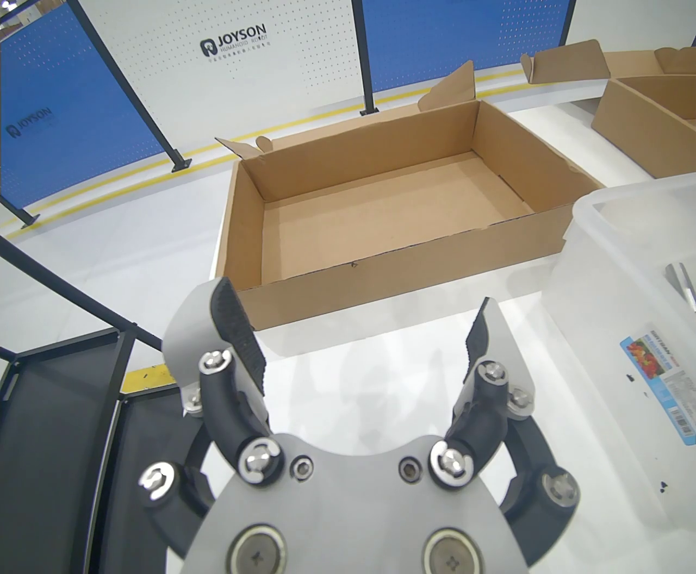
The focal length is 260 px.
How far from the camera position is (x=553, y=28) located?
147.0 cm

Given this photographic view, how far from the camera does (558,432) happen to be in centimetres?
16.3

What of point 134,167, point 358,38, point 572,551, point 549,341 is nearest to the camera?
point 572,551

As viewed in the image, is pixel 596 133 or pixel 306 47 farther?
pixel 306 47

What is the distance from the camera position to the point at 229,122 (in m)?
1.58

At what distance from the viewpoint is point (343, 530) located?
51 mm

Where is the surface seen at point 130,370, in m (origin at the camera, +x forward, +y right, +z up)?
(0.826, -0.692, -0.275)

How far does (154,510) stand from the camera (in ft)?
0.19

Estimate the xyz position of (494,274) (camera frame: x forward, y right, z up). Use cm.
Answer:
(24.4, 14.6, 1.2)

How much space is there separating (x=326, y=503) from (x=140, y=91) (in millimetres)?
2027

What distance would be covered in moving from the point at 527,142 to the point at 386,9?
5.617 feet

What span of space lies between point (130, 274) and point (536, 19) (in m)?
2.69

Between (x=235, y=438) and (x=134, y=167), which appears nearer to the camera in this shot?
(x=235, y=438)

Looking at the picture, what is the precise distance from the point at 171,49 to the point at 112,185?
2.836 feet

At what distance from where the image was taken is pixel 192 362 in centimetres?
8.7

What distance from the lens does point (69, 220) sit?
1.48m

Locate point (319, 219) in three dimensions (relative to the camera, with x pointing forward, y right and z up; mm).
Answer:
(335, -26, 87)

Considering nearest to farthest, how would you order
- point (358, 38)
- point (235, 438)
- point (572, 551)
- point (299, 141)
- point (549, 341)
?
point (235, 438), point (572, 551), point (549, 341), point (299, 141), point (358, 38)

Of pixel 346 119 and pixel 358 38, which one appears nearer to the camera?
pixel 358 38

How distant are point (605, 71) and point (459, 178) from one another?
25.9 centimetres

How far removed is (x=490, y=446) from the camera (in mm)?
66

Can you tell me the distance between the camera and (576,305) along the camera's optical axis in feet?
0.58

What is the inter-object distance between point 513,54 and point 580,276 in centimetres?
227.5
